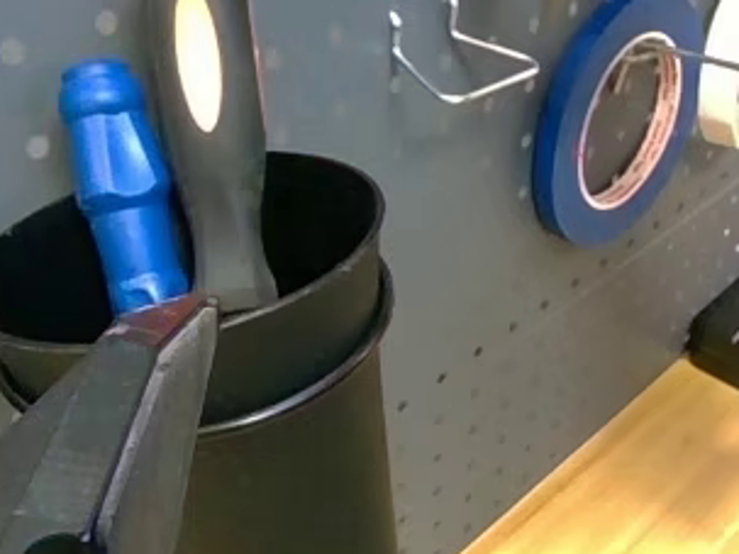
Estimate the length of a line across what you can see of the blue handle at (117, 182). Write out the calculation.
True span ≈ 2.1 cm
Edge pixels: (76, 196), (166, 168)
Apparent span = √((166 − 76)² + (196 − 168)²) = 94 px
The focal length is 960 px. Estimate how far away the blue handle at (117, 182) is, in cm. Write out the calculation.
Distance = focal length × true span / apparent span = 960 × 2.1 / 94 = 21.4 cm
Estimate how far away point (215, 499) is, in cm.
18.5
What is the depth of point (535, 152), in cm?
39.2
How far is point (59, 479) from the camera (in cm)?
8.2
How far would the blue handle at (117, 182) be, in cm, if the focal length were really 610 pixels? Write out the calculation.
Distance = focal length × true span / apparent span = 610 × 2.1 / 94 = 13.6 cm
